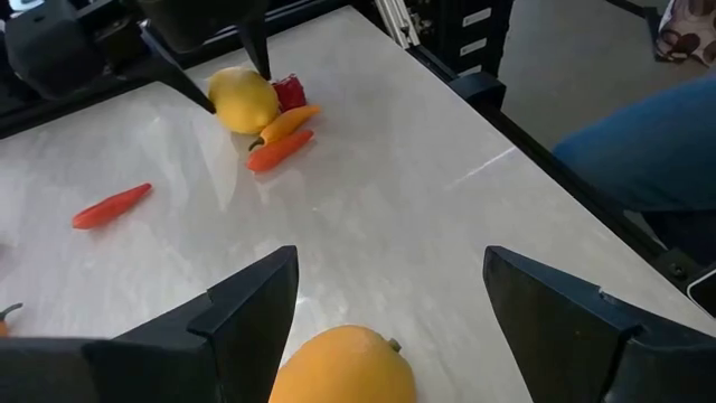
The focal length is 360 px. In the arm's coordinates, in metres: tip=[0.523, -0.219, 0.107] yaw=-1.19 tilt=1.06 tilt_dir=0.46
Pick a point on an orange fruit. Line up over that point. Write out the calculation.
Orange fruit: at (341, 364)
Spot straight below the gripper: (405, 347)
Error right in the image ≈ -0.025 m
Error up in the image ≈ -0.012 m
Image right, in the arm's axes = (cos(yaw), sin(yaw)) = (cos(-1.19), sin(-1.19)) = (0.372, -0.928)
Image up, in the arm's axes = (-sin(yaw), cos(yaw)) = (0.928, 0.372)
Move = error right × image right + error up × image up = -0.025 × (0.372, -0.928) + (-0.012) × (0.928, 0.372) = (-0.020, 0.019) m
Target = tip + move = (0.523, -0.219) + (-0.020, 0.019) = (0.503, -0.200) m
Distance to move = √((-0.020)² + 0.019²) = 0.028 m
Already lined up (within 0.02 m)? 0.028 ≥ 0.02, so no
